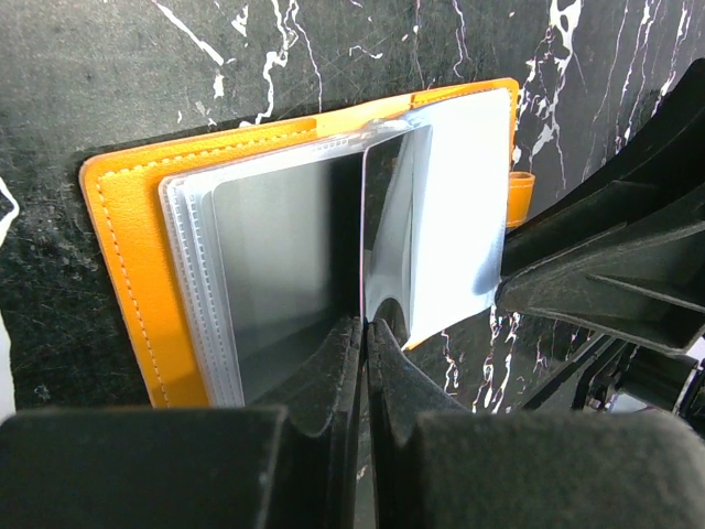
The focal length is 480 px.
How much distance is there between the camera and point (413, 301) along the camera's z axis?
0.600 feet

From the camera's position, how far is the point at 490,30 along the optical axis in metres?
0.17

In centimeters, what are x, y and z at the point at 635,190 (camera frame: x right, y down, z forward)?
(11.8, -3.1, 19.3)

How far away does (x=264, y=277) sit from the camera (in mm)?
135

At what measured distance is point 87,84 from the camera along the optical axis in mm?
96

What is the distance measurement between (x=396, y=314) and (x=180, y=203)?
0.09 meters

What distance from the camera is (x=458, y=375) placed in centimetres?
25.0

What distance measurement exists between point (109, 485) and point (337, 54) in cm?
12.5

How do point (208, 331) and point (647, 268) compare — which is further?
point (647, 268)

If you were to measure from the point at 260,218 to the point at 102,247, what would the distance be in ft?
0.13

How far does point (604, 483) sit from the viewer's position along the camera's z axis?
0.03 meters

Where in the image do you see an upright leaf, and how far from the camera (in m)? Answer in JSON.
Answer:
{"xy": [397, 220], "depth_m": 0.162}

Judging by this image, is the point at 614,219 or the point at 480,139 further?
the point at 614,219

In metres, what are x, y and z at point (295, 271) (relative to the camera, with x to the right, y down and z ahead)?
(-0.017, 0.002, 0.142)

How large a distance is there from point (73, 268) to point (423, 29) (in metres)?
0.12

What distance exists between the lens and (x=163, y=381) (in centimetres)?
12.7

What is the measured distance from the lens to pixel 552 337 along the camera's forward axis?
13.00 inches

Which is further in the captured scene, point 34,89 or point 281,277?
point 281,277
